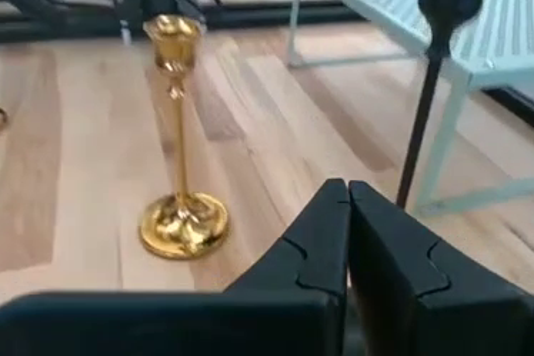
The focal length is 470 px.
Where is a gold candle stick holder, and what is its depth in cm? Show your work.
Pixel: (183, 229)
Edges: (183, 17), (183, 258)
Size in pixels = 258 − 17 = 241 px
Real size ≈ 16.4 cm
Depth = focal length × real size ÷ size in pixels = 470 × 16.4 ÷ 241 = 32.0 cm
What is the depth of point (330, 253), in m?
0.07
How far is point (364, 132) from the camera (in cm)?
48.8
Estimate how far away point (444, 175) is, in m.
0.44
